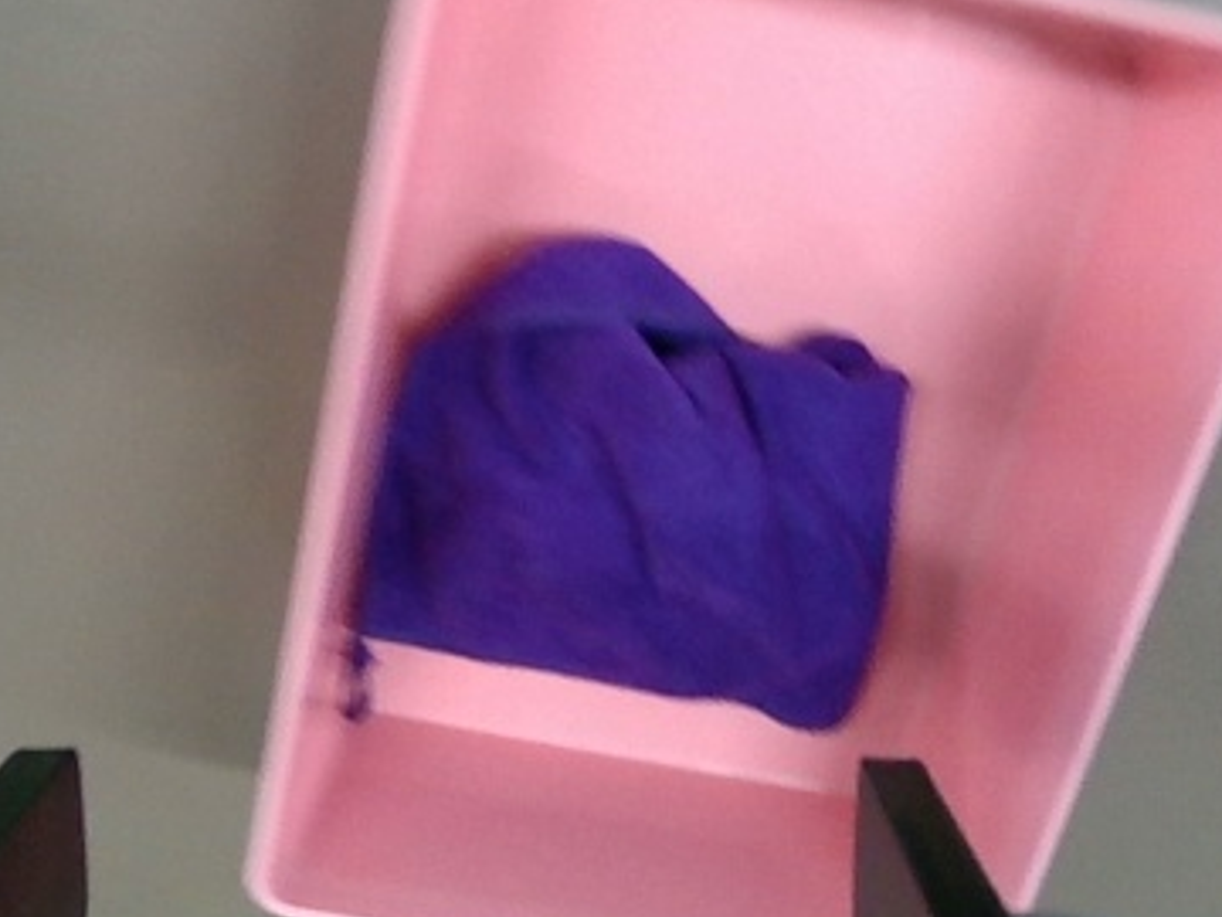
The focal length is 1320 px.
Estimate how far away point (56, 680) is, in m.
0.492
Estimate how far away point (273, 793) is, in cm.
39.1
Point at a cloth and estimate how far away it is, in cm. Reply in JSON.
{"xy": [636, 497], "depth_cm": 43.7}
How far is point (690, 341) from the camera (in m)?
0.433
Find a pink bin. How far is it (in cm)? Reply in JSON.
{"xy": [1043, 185], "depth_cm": 43.8}
